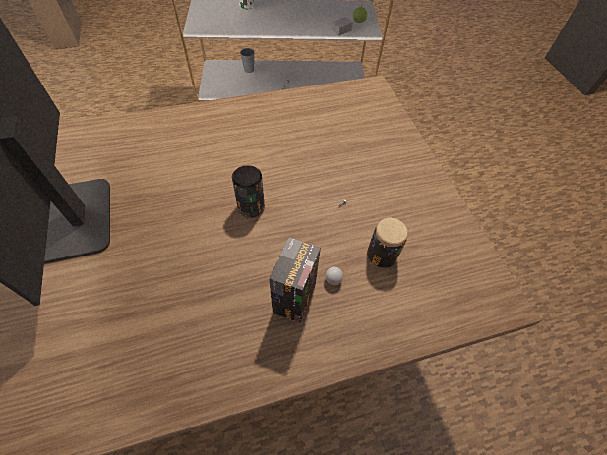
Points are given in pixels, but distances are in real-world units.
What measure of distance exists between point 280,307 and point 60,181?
0.541 metres

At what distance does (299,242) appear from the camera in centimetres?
69.0

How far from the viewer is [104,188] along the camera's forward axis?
941 millimetres

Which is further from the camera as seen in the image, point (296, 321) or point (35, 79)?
point (35, 79)

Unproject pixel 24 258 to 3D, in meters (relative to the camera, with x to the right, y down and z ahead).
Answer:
(-0.484, 0.055, 0.655)

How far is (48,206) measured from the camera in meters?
0.785

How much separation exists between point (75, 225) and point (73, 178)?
0.537ft

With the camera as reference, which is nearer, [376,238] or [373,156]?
[376,238]

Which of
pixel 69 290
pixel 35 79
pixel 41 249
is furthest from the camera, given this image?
pixel 35 79

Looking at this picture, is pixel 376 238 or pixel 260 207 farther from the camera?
pixel 260 207

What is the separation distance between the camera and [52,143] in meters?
0.870

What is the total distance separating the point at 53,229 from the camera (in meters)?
0.869

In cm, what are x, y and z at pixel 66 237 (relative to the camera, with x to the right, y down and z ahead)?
(-53.9, 2.2, 85.9)

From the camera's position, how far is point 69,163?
39.17 inches

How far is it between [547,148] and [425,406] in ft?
5.266

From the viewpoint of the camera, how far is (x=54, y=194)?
30.85 inches

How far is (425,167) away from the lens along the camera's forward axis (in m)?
1.030

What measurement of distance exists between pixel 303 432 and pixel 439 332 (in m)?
0.743

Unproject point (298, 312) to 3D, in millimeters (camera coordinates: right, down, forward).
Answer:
(-9, 163, 724)

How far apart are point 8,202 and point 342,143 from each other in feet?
2.536

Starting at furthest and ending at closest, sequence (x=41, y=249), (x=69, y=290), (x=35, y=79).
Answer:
(x=35, y=79) > (x=69, y=290) > (x=41, y=249)

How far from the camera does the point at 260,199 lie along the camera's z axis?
0.873 meters

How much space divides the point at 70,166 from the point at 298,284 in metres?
0.741
